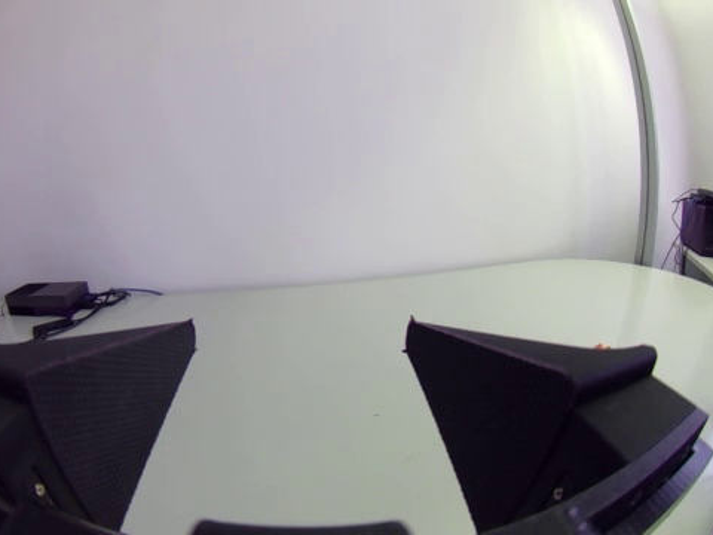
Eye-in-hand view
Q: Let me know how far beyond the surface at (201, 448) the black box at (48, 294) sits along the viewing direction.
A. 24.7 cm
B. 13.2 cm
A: A
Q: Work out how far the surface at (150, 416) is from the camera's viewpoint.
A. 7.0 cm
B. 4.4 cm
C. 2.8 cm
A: A
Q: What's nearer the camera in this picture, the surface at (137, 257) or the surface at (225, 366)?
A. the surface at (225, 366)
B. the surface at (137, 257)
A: A
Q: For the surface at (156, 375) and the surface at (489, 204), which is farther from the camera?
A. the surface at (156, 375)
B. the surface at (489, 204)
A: B
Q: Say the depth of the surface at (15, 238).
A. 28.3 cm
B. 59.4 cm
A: B
